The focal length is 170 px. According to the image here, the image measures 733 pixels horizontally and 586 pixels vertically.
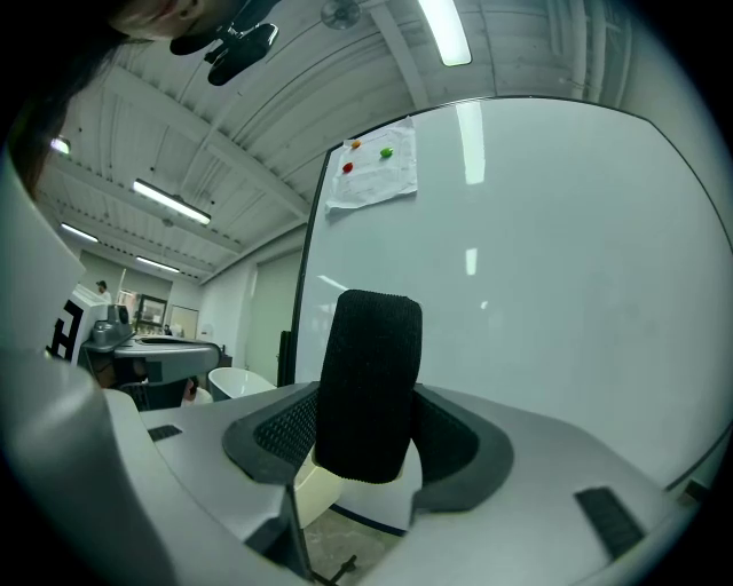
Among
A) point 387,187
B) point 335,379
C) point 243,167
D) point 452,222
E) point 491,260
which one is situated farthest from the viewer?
point 243,167

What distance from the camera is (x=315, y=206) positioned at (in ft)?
1.276

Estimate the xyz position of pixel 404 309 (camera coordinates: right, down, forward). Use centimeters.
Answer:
(2.3, 0.7, 10.1)

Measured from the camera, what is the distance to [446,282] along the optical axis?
205 millimetres

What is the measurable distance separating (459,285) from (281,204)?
2557 millimetres

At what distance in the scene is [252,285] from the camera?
304.0 cm

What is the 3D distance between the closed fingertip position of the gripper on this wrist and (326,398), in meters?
0.024

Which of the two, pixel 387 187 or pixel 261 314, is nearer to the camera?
pixel 387 187

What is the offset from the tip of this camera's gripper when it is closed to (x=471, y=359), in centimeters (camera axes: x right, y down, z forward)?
(12.4, 1.7, 6.4)

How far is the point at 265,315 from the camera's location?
267.2 cm

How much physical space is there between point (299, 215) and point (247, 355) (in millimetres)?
2609

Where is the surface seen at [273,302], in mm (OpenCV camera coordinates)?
(-1521, 91, 2621)

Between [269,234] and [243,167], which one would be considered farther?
[269,234]

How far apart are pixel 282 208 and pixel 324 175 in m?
2.191

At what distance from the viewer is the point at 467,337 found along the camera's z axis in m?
0.178

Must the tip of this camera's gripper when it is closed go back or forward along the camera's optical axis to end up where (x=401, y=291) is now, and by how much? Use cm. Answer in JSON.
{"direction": "forward", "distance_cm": 12.4}

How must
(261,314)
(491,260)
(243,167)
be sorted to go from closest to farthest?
(491,260) < (243,167) < (261,314)

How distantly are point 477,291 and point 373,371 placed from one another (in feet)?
0.542

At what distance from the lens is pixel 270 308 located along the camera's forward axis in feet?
8.610

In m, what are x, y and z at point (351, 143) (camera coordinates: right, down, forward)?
(-0.045, -0.445, 0.404)

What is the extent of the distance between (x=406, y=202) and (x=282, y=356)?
1.162ft

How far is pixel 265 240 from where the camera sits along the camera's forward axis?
2608 mm

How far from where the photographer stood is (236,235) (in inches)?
103.84

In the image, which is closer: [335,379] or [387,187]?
[335,379]

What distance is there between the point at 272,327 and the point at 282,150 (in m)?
2.380

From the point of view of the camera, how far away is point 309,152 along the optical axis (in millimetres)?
1422

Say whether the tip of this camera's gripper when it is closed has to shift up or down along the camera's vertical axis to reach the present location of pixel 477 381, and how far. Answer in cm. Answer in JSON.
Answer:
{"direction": "down", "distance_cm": 4.0}
